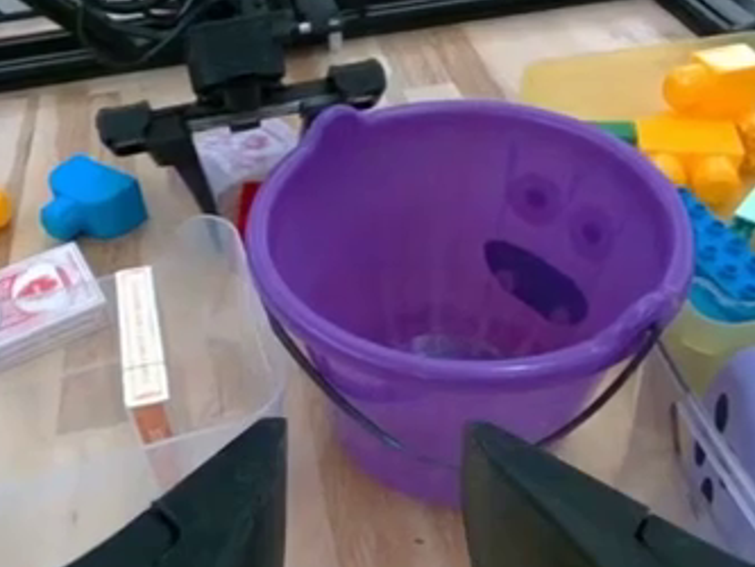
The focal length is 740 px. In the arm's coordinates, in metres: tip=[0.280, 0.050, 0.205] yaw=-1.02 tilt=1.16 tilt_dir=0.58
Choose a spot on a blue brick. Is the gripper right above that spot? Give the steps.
Blue brick: pixel (731, 266)
Where the gripper would land: below the picture
Gap right in the picture: about 0.194 m
Gap up in the picture: about 0.226 m
Picture right, in the arm's axes = (cos(yaw), sin(yaw)) = (cos(-1.02), sin(-1.02)) = (0.523, -0.852)
Picture up, in the arm's axes = (-sin(yaw), cos(yaw)) = (0.852, 0.523)
Move = gap right * picture right + gap up * picture up = 0.194 * (0.523, -0.852) + 0.226 * (0.852, 0.523) = (0.294, -0.047) m
New position = tip + move = (0.280, 0.050) + (0.294, -0.047) = (0.574, 0.003) m
Length of the move = sqrt(0.294^2 + (-0.047)^2) = 0.298 m
Lined up (within 0.02 m)? 0.298 >= 0.02, so no
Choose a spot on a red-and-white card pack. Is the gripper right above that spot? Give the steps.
Red-and-white card pack: pixel (26, 307)
Where the gripper would land: below the picture
Gap right in the picture: about -0.194 m
Gap up in the picture: about 0.255 m
Picture right, in the arm's axes = (cos(yaw), sin(yaw)) = (cos(-1.02), sin(-1.02)) = (0.523, -0.852)
Picture up, in the arm's axes = (-sin(yaw), cos(yaw)) = (0.852, 0.523)
Move = gap right * picture right + gap up * picture up = -0.194 * (0.523, -0.852) + 0.255 * (0.852, 0.523) = (0.116, 0.299) m
New position = tip + move = (0.280, 0.050) + (0.116, 0.299) = (0.396, 0.349) m
Length of the move = sqrt(0.116^2 + 0.299^2) = 0.321 m
Lined up (within 0.02 m)? 0.321 >= 0.02, so no
